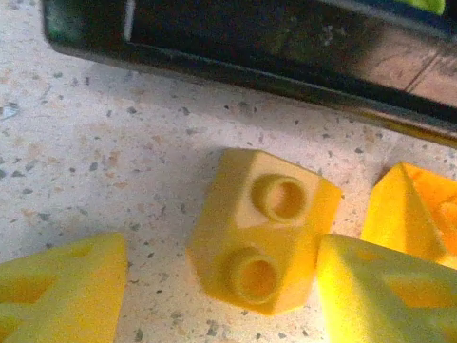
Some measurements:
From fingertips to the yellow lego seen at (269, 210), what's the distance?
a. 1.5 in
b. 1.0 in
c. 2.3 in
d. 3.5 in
b. 1.0 in
